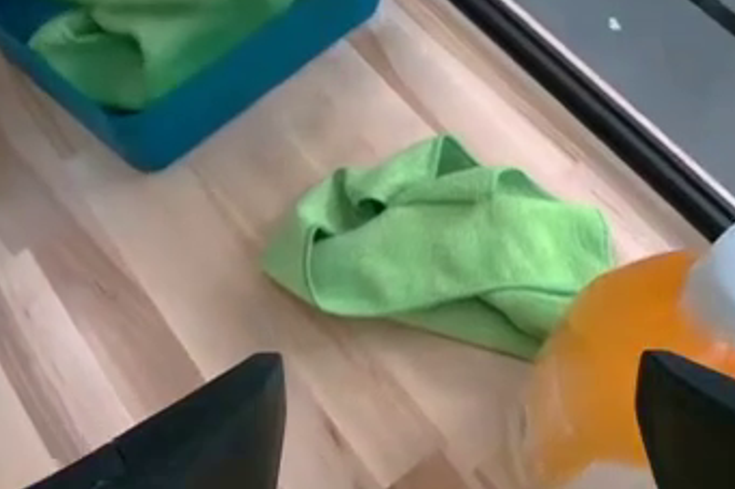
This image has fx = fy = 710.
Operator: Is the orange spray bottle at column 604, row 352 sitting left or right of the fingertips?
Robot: right
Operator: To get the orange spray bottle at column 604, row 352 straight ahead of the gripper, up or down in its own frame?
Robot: down
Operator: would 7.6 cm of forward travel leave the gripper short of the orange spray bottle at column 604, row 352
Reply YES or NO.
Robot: YES
